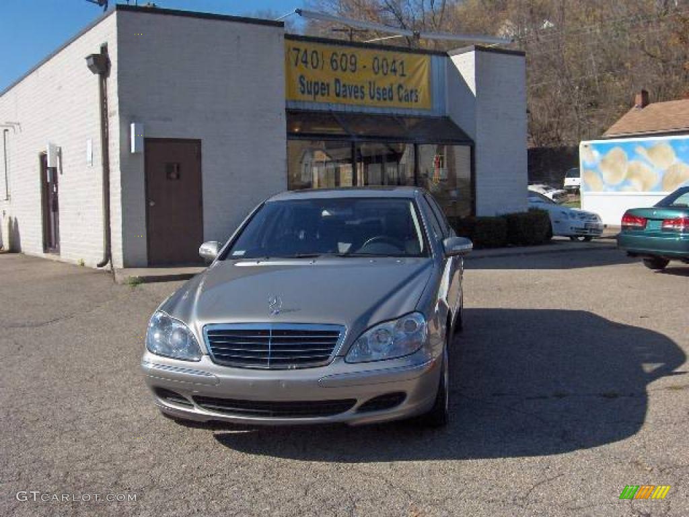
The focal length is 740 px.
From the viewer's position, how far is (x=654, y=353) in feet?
23.0

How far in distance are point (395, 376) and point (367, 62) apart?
13890mm

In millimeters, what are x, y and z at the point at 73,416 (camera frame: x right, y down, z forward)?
(-1980, 1153, 5430)

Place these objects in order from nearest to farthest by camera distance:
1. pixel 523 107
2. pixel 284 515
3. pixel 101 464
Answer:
pixel 284 515 < pixel 101 464 < pixel 523 107

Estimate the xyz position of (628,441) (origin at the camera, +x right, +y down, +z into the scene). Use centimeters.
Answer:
(179, 115, 467)

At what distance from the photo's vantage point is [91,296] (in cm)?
1116

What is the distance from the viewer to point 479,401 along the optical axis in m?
5.61

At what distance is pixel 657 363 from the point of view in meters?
6.65

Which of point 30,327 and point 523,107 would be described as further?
point 523,107

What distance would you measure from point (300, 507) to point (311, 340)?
0.97 m

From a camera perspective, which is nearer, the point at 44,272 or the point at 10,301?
the point at 10,301

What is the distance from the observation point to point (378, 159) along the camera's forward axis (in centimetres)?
1689

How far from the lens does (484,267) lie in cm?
1425

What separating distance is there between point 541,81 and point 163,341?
47430 mm

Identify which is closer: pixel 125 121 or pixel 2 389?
pixel 2 389

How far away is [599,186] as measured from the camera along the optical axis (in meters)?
25.7

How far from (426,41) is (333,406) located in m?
39.0

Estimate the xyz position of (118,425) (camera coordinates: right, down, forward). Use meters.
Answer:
(-1.59, 1.17, 5.20)

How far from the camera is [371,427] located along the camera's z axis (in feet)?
16.5

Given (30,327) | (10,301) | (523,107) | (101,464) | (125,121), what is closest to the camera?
(101,464)

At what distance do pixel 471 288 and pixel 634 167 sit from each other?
15.4 m

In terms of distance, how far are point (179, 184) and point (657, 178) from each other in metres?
16.3

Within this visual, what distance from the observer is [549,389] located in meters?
5.90
